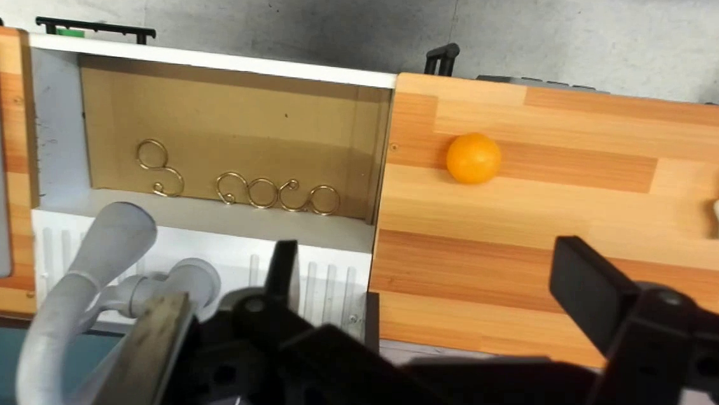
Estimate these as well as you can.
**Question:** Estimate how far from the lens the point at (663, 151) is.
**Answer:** Maybe 0.416 m.

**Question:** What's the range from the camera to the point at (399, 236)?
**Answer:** It's about 0.456 m away.

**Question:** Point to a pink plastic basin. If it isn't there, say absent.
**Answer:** absent

